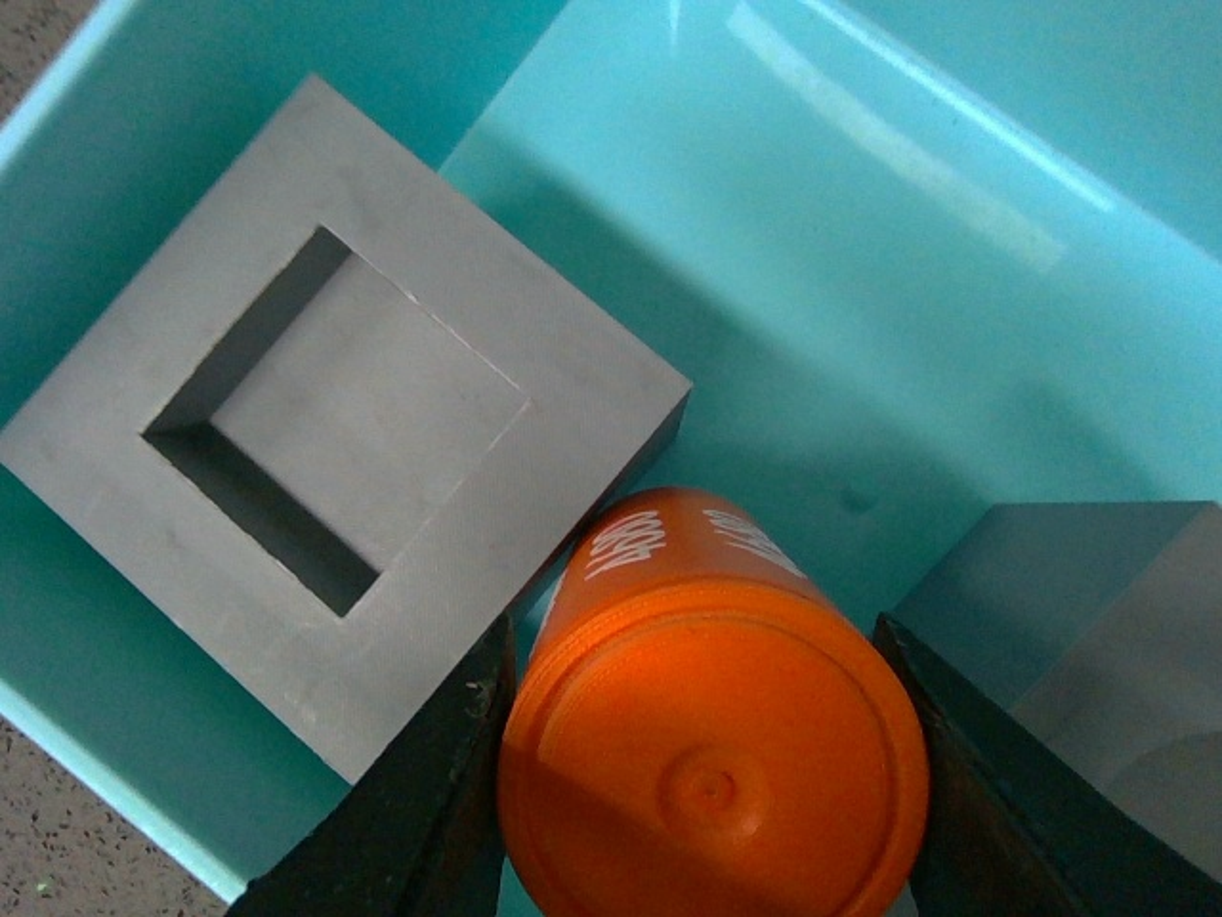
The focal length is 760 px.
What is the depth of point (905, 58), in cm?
20.6
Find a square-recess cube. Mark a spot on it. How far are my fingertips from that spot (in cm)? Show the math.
Where the fingertips would meet: pixel (672, 638), depth: about 10.0 cm
Square-recess cube: pixel (337, 425), depth: about 14.2 cm
Forward = object depth - fingertip depth = 14.2 - 10.0 = 4.2 cm
Right of the fingertips: about -6.0 cm
Down from the fingertips: about -3.1 cm
Distance = sqrt(forward^2 + right^2 + down^2) = sqrt(4.2^2 + (-6.0)^2 + (-3.1)^2) = 8.0 cm
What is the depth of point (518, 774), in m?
0.08
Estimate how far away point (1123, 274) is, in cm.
20.0
